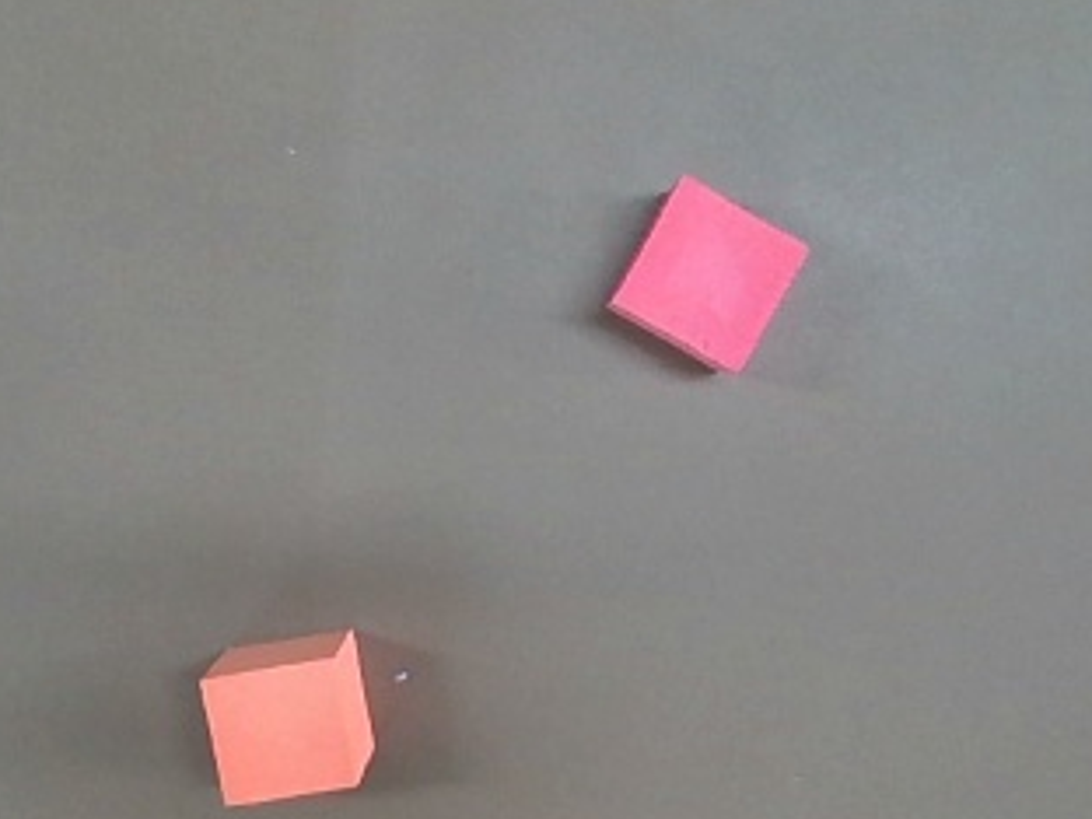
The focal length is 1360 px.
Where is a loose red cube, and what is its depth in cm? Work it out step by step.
Pixel: (708, 274)
Endpoints: (669, 346), (745, 208)
Apparent size = √((745 - 669)² + (346 - 208)²) = 158 px
Physical size ≈ 6.4 cm
Depth = focal length · physical size / apparent size = 1360 · 6.4 / 158 = 55.1 cm
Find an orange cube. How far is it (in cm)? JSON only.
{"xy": [285, 719], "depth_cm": 59.5}
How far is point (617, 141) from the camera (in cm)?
60.9
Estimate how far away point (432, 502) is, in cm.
63.8
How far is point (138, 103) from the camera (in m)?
0.612
